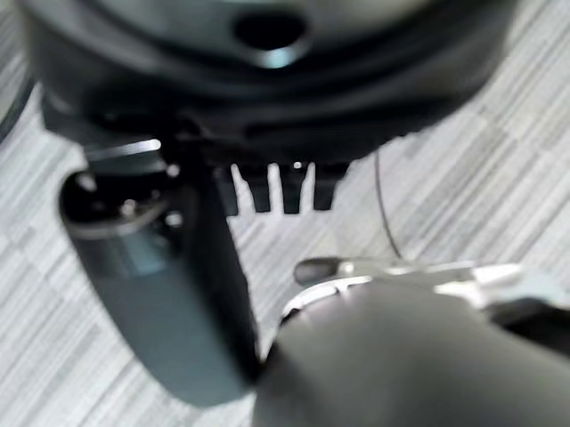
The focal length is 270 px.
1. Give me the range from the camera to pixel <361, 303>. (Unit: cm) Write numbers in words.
eleven centimetres
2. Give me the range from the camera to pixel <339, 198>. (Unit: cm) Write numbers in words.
sixty-two centimetres
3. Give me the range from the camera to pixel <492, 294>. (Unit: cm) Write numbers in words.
eleven centimetres
